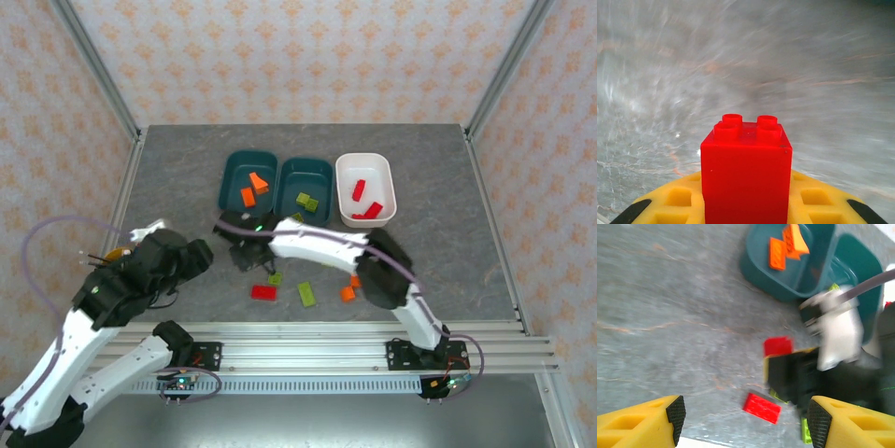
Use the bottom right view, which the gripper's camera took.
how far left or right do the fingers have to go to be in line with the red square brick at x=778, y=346 Right: 4.4 centimeters
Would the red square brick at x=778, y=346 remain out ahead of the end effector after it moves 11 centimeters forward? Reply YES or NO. YES
